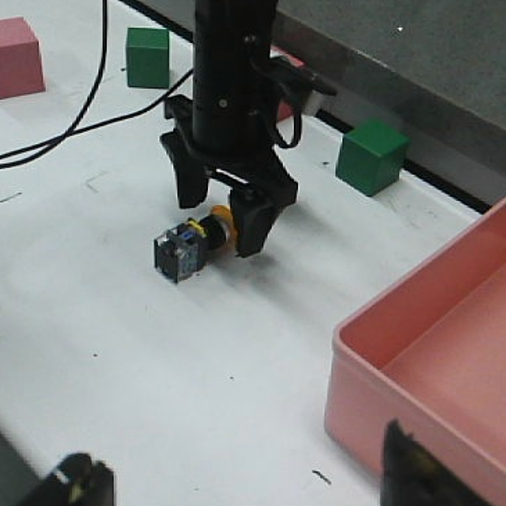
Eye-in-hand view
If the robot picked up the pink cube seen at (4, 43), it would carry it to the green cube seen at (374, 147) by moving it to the right in the frame.
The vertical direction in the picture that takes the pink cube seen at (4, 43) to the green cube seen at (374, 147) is down.
